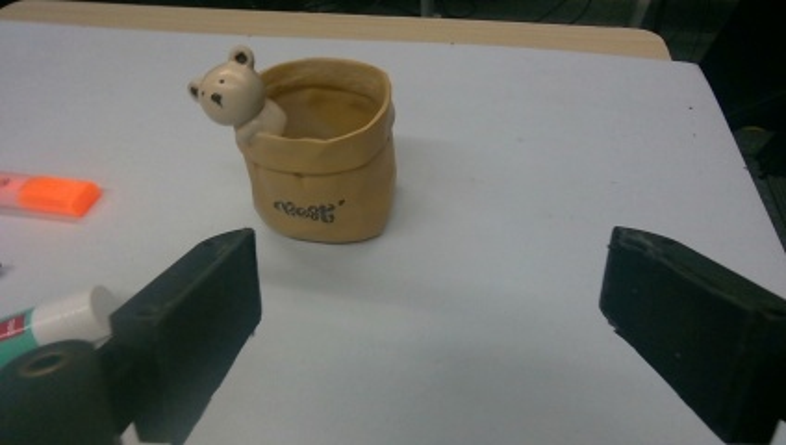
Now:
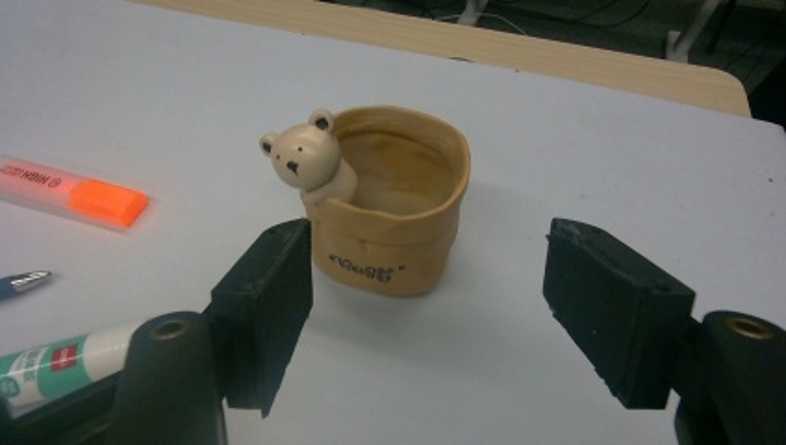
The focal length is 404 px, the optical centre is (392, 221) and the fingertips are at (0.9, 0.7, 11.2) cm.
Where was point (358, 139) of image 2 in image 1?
[293, 96]
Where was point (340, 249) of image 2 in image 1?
[280, 192]
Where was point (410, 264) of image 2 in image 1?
[349, 197]
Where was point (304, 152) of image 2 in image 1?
[227, 84]
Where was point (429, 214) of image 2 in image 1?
[355, 133]
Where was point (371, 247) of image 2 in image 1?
[308, 181]
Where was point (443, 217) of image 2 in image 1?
[372, 138]
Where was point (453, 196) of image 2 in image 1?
[377, 114]
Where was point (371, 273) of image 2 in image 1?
[315, 214]
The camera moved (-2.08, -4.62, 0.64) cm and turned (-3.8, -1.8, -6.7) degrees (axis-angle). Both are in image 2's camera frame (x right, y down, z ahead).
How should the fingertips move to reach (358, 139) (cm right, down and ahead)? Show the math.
In image 1: (293, 96)
Lens distortion: small
Without the rotation = (293, 96) rotated by (3.8, 1.8, 6.7) degrees = (321, 57)
Shift in y = 57 - 139 = -82 px
Pixels from centre = 57 - 221 = -164 px
Depth = (focal length * move down - pixels from centre * move ahead) / shift = (404 * (-4.62) - (-164) * 0.64) / (-82) = (-1866.48 - (-104.96)) / (-82) = -1761.52 / (-82) = 21.5 cm
Right of the camera = (x - centre x) * depth / focal length = (358 - 392) * 21.5 / 404 = -1.8 cm
Down from the camera = (y - centre y) * depth / focal length = (139 - 221) * 21.5 / 404 = -4.4 cm
From the fingertips = (right, down, depth) - fingertips = (-1.8, -4.4, 21.5) - (0.9, 0.7, 11.2) = (-2.7, -5.1, 10.3) cm
If I closed now, would that point be between the fingertips? no
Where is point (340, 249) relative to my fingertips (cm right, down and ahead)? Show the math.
In image 1: (280, 192)
Lens distortion: small
Without the rotation = (280, 192) rotated by (3.8, 1.8, 6.7) degrees = (298, 153)
Shift in y = 153 - 249 = -96 px
Pixels from centre = 153 - 221 = -68 px
Depth = (focal length * move down - pixels from centre * move ahead) / shift = (404 * (-4.62) - (-68) * 0.64) / (-96) = (-1866.48 - (-43.52)) / (-96) = -1822.96 / (-96) = 19.0 cm
Right of the camera = (x - centre x) * depth / focal length = (340 - 392) * 19.0 / 404 = -2.4 cm
Down from the camera = (y - centre y) * depth / focal length = (249 - 221) * 19.0 / 404 = 1.3 cm
From the fingertips = (right, down, depth) - fingertips = (-2.4, 1.3, 19.0) - (0.9, 0.7, 11.2) = (-3.3, 0.6, 7.8) cm
If I closed now, would that point be between the fingertips? no
